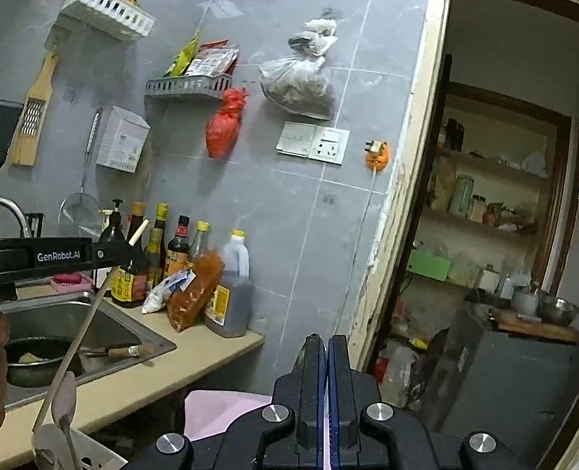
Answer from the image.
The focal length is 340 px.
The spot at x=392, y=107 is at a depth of 72.1 centimeters.
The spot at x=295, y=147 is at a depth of 80.6 centimeters.
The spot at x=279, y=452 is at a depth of 6.6 centimeters.
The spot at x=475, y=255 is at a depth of 181.6 centimeters.
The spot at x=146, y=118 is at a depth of 94.5 centimeters.
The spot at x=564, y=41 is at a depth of 126.0 centimeters.
